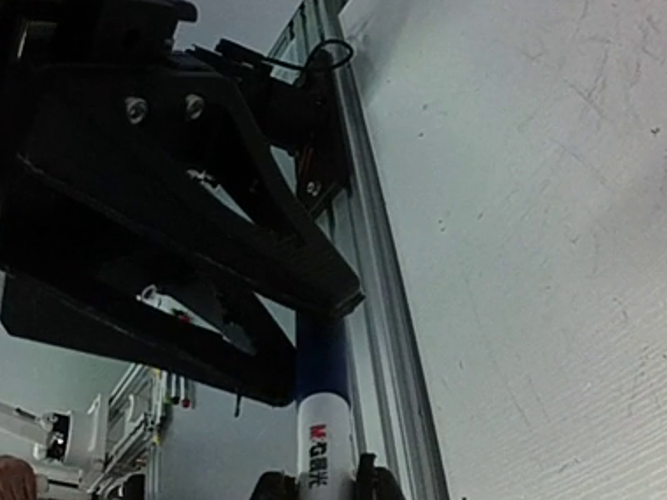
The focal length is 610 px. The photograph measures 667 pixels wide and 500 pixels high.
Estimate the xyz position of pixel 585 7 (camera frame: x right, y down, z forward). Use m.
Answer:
(0.155, -0.144, 0.326)

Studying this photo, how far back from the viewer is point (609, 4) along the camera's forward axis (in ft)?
1.01

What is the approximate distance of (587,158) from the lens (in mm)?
306

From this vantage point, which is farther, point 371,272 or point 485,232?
point 371,272

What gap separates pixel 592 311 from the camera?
28.1 centimetres

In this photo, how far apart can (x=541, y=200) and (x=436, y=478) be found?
0.574 ft

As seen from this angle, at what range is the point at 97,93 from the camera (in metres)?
0.12

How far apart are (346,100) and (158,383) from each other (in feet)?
1.64

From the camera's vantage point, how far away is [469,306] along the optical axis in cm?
36.3

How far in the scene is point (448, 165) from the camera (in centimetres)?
41.8

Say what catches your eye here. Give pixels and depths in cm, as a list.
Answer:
- barrel (322, 444): 10.2 cm

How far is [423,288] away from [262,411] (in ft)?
0.74

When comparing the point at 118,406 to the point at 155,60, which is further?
the point at 118,406

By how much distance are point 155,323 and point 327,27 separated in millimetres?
554

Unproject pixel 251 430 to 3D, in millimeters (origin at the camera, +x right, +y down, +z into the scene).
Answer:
(-77, 173, 557)

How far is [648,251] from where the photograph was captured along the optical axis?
259mm

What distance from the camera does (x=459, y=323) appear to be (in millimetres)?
367

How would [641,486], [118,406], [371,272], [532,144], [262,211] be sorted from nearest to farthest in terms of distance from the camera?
[262,211] < [641,486] < [532,144] < [371,272] < [118,406]
